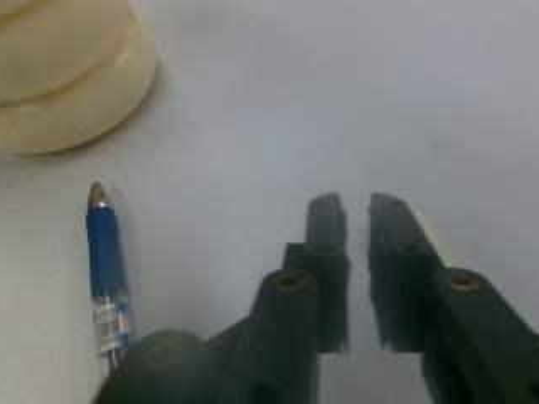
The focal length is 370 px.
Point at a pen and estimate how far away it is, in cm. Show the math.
Location: (105, 253)
Edge pixels: (89, 278), (124, 275)
Apparent size = sqrt((124 - 89)^2 + (278 - 275)^2) = 35 px
True size ≈ 1.3 cm
Depth = focal length * true size / apparent size = 370 * 1.3 / 35 = 13.7 cm
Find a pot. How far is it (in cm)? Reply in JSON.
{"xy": [42, 76], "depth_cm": 14.2}
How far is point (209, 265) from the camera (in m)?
0.149
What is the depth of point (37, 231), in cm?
15.7
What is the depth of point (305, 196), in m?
0.164
